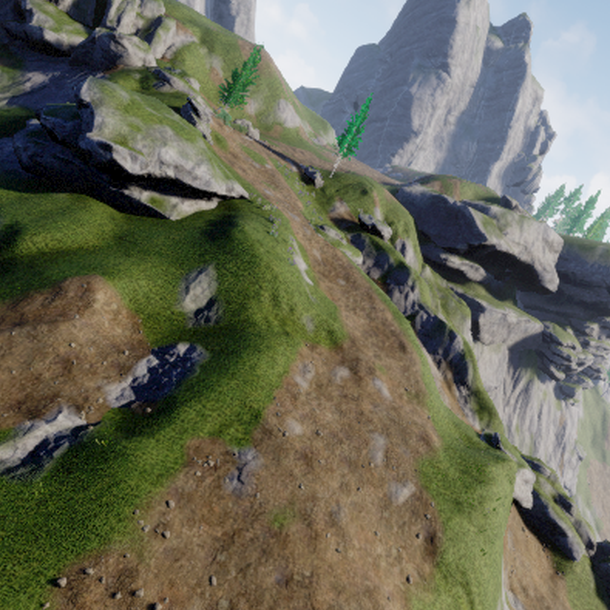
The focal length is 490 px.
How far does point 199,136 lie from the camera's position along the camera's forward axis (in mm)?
37679

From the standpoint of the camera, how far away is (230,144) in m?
50.5

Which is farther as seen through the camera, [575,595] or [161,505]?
[575,595]

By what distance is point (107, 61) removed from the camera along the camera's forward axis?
5214 centimetres

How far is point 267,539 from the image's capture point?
18.1 m

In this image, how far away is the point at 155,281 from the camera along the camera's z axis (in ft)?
96.2

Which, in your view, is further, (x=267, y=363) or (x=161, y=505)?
(x=267, y=363)

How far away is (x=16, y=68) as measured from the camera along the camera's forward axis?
52.5 meters

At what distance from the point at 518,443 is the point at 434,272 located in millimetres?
32454

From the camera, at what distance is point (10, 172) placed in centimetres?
3498

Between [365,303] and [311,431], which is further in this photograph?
[365,303]

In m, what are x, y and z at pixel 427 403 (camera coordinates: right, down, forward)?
(7.85, 6.31, 31.51)

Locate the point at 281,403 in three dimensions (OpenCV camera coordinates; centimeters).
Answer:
(-110, 485, 2427)

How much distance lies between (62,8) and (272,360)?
5729 cm

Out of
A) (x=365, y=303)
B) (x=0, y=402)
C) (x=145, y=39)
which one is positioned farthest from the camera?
(x=145, y=39)

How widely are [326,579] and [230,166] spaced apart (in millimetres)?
36819

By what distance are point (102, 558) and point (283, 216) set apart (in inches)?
1208

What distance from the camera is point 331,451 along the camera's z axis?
23.3 meters

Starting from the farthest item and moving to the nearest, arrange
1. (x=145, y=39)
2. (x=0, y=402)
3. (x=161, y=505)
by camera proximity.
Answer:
(x=145, y=39)
(x=0, y=402)
(x=161, y=505)

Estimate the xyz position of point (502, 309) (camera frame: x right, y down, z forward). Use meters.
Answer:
(27.95, 0.64, 69.45)

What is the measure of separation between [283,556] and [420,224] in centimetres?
5714

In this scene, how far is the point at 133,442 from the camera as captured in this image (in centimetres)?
1950

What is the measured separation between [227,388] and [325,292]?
587 inches
